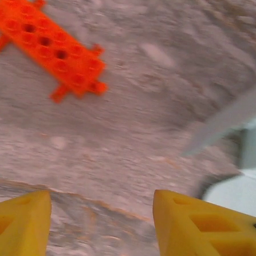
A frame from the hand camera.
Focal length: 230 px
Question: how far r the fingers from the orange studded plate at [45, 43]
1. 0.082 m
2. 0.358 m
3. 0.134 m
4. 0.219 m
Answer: 3.

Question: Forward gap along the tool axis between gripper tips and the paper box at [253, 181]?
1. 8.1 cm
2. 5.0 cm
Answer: 1.

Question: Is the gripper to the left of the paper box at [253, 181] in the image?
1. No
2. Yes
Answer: 2.

